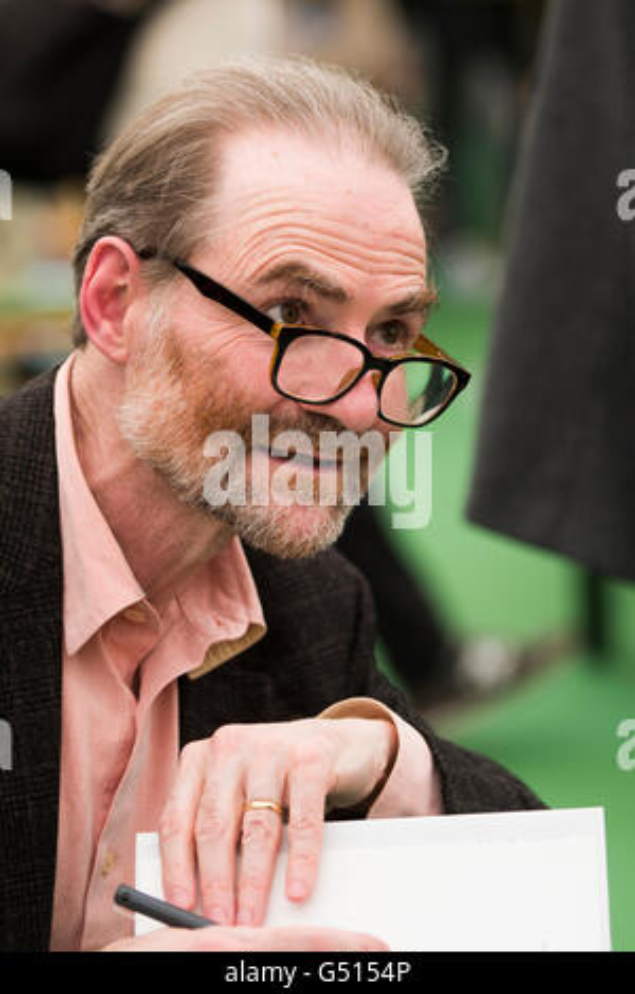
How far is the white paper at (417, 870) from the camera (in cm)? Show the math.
Endpoints: (274, 879), (608, 879)
Physical size ≈ 17.1 cm
Size in pixels = 608 − 274 = 334 px
Focal length ≈ 3010 px
Distance from the camera = focal length × physical size ÷ size in pixels = 3010 × 17.1 ÷ 334 = 154.1 cm
